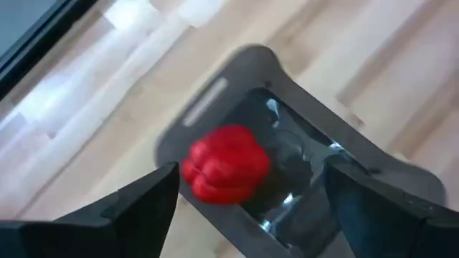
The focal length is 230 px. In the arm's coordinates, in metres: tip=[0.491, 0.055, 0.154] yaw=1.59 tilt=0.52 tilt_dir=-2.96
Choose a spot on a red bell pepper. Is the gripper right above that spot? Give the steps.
Red bell pepper: at (226, 164)
Going straight down, the gripper lands at: (253, 171)
Offset right in the picture ≈ -0.022 m
Offset up in the picture ≈ 0.005 m
Picture right, in the arm's axes = (cos(yaw), sin(yaw)) = (cos(1.59), sin(1.59)) = (-0.019, 1.000)
Picture up, in the arm's axes = (-sin(yaw), cos(yaw)) = (-1.000, -0.019)
Move = offset right × picture right + offset up × picture up = -0.022 × (-0.019, 1.000) + 0.005 × (-1.000, -0.019) = (-0.005, -0.022) m
Target = tip + move = (0.491, 0.055) + (-0.005, -0.022) = (0.486, 0.033) m
Length of the move = √((-0.005)² + (-0.022)²) = 0.023 m
Lined up (within 0.02 m)? 0.023 ≥ 0.02, so no
